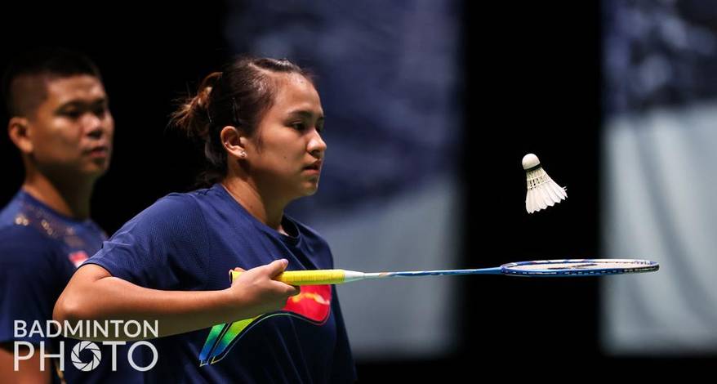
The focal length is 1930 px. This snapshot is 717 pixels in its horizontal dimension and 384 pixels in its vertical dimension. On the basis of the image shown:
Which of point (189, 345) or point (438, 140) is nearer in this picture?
point (189, 345)

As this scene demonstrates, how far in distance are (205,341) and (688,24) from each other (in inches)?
197

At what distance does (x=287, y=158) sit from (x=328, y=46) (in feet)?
14.4

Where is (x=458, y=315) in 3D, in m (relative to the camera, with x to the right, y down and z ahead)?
(0.46, 0.57, 8.88)

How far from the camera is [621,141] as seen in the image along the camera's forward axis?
873 centimetres

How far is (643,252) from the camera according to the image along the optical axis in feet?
28.3

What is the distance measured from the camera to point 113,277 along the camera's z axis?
3.65 metres

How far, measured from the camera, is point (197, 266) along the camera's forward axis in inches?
158

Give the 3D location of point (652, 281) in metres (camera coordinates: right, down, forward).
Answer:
(1.33, 0.41, 8.73)

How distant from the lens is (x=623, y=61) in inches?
344

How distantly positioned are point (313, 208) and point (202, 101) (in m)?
4.02

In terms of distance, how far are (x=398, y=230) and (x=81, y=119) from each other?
302 centimetres

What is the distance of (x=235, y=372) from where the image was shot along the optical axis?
13.4ft

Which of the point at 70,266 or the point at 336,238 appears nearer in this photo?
the point at 70,266

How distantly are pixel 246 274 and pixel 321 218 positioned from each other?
502 centimetres

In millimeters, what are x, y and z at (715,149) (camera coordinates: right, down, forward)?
(1605, -189, 8656)

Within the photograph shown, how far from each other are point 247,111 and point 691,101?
4.60 metres

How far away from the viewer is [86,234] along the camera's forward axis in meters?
6.07

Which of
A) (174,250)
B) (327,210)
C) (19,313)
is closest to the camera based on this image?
(174,250)

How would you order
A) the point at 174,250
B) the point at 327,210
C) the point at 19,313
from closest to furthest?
the point at 174,250 → the point at 19,313 → the point at 327,210

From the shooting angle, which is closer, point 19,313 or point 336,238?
point 19,313

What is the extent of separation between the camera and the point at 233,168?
179 inches

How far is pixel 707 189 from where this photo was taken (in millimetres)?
8680
